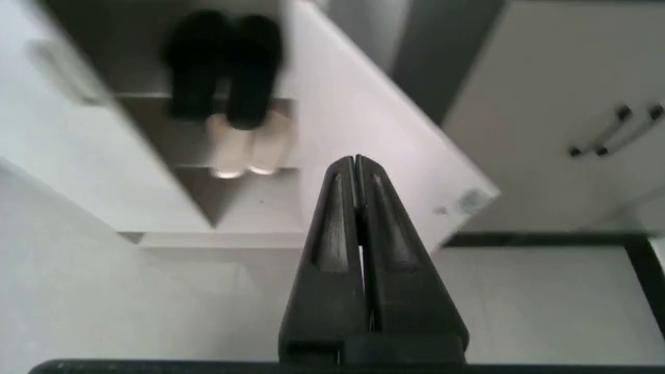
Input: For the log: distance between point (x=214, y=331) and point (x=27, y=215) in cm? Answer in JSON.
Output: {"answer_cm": 85.4}
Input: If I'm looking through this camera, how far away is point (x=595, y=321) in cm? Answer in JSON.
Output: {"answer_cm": 101.0}
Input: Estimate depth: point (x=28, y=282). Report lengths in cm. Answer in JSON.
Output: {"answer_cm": 110.7}
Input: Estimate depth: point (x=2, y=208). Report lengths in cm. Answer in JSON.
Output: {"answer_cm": 122.4}
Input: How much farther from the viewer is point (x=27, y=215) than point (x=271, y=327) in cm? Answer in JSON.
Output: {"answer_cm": 20.3}
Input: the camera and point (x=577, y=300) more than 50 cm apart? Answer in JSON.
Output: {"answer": true}
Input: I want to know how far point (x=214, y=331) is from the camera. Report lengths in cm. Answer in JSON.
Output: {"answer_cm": 102.0}
